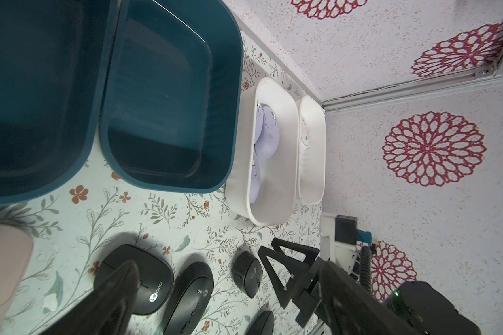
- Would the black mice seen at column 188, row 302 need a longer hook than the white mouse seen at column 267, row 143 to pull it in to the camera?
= no
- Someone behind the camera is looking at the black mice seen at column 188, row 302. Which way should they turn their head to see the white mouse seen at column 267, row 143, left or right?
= right
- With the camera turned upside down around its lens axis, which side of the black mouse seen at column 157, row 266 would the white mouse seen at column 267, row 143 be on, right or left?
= left
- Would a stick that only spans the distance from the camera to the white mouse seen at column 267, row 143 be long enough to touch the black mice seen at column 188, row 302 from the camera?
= yes
